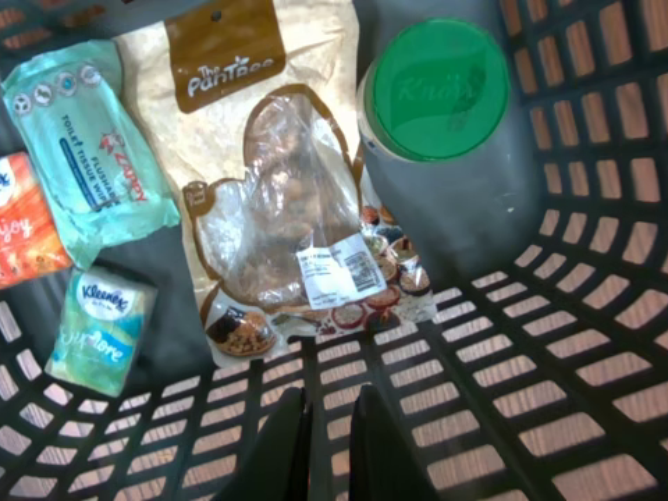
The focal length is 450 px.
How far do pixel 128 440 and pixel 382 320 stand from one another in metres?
0.166

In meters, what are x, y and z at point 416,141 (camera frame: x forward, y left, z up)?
(0.218, -0.039, 0.052)

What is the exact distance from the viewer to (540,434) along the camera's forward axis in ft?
0.556

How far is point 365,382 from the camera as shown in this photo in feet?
0.778

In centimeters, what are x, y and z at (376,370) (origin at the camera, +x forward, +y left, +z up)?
(24.4, -2.3, -6.5)

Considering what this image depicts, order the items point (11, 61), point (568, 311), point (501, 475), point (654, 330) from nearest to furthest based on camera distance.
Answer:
point (501, 475)
point (654, 330)
point (568, 311)
point (11, 61)

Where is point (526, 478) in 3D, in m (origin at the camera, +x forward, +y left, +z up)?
(0.154, -0.065, -0.077)

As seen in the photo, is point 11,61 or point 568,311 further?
point 11,61

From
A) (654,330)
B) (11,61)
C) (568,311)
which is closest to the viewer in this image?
(654,330)

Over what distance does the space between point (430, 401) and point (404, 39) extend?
0.166 meters

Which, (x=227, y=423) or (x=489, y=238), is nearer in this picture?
(x=227, y=423)

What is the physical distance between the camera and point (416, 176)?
305 mm

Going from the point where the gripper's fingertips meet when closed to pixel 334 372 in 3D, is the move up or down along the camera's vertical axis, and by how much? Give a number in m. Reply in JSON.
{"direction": "down", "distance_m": 0.035}

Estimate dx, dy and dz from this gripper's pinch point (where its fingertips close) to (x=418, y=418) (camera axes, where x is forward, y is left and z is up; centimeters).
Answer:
(10.5, -4.2, -4.0)

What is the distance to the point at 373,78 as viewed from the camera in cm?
21.3

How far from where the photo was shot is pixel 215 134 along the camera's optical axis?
270mm

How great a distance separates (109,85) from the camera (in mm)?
263

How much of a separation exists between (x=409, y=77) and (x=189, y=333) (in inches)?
8.66

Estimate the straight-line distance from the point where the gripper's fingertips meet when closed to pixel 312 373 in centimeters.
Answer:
17.0

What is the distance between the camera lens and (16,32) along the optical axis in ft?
0.803

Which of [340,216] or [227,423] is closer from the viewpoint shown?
[227,423]

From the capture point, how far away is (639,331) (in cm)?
20.0

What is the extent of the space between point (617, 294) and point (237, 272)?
0.212 metres

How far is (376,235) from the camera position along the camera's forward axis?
0.277 metres

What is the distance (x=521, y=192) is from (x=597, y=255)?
0.074 meters

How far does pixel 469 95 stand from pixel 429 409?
5.72 inches

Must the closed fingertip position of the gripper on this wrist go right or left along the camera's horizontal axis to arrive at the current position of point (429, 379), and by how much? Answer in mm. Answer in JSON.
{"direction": "right", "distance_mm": 52}
